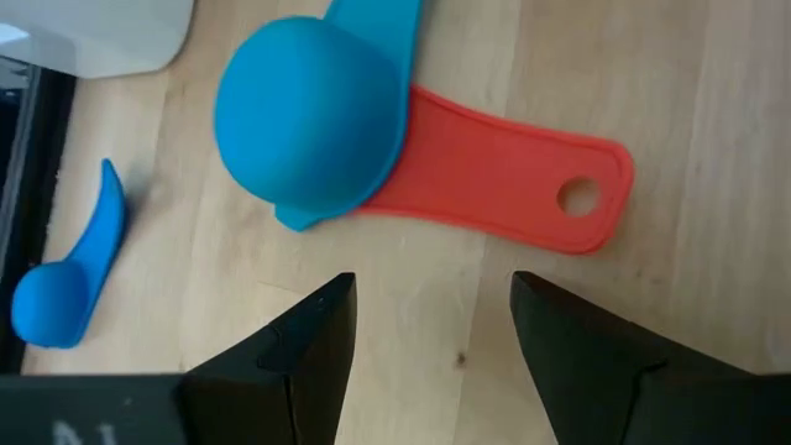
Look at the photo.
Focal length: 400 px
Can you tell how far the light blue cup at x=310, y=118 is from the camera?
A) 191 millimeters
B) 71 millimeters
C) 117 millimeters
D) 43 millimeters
C)

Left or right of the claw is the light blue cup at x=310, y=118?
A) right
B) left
B)

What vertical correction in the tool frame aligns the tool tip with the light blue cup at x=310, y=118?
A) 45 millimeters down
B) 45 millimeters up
B)

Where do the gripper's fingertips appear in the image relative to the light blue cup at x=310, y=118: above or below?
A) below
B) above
A)

